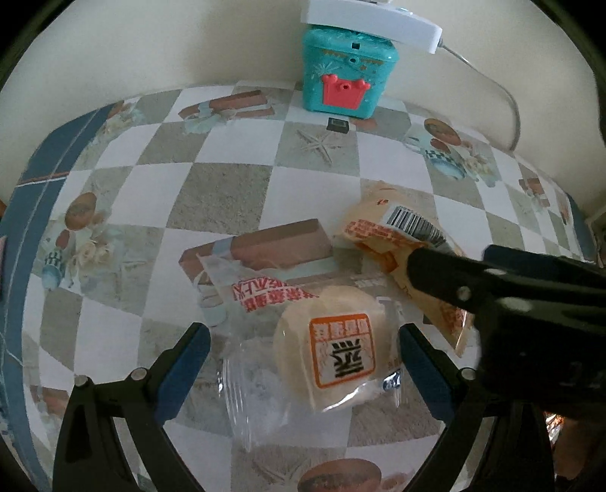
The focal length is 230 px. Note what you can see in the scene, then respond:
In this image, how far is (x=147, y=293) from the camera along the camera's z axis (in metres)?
0.124

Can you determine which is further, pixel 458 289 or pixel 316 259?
pixel 316 259

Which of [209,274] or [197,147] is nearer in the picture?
[209,274]

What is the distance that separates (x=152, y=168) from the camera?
158 millimetres

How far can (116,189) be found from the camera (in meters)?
0.148

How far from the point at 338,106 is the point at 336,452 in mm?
271

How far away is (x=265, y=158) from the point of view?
0.545 feet

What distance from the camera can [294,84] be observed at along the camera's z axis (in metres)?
0.212

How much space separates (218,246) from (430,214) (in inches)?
6.20

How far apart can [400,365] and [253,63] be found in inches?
12.20

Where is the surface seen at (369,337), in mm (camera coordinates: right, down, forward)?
(27, 31, 86)

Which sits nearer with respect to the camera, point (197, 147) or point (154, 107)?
point (197, 147)

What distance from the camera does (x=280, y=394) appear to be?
112 millimetres

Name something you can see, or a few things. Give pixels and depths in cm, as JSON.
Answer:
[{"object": "small box", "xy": [349, 72], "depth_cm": 14.3}, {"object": "round bun", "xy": [333, 347], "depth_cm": 7.7}]

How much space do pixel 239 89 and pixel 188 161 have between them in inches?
4.73

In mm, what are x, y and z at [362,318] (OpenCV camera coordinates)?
(24, 23, 87)

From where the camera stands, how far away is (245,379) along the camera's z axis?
0.113 meters

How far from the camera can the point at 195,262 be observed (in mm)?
133
